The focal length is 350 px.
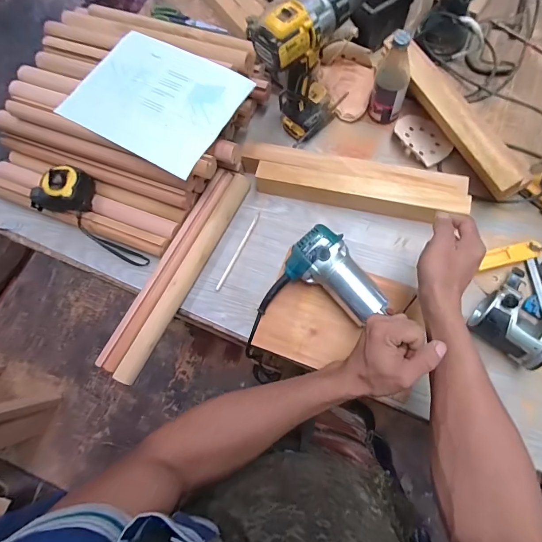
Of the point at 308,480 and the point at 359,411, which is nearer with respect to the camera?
the point at 308,480

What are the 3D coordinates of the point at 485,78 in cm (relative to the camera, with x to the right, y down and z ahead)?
(45.9, -41.0, 67.8)

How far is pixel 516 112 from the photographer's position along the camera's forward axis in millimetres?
648

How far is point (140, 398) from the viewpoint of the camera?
1463 millimetres

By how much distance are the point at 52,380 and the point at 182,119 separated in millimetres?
1338

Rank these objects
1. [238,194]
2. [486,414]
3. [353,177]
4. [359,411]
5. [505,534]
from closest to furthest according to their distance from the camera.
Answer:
[505,534] < [486,414] < [353,177] < [238,194] < [359,411]

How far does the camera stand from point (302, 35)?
48.1 centimetres

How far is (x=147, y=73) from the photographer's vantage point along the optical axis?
2.033ft

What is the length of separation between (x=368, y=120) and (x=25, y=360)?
5.581 ft

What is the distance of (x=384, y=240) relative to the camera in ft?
1.98

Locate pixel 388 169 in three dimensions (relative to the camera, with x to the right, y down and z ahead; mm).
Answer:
(211, -180, 586)

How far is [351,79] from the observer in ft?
2.31

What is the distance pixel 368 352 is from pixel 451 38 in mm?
706

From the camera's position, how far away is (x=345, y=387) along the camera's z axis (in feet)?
1.30

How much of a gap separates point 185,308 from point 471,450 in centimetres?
46.4

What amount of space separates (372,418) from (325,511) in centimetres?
106.7

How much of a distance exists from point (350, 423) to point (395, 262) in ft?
0.93

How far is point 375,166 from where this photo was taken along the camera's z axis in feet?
1.94

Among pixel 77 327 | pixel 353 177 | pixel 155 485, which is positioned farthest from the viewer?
pixel 77 327

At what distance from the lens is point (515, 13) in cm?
73.0

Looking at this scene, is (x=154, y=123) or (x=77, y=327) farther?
(x=77, y=327)

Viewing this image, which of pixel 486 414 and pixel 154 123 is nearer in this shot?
pixel 486 414

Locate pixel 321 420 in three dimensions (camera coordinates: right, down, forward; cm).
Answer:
(8.7, 24.2, 56.4)
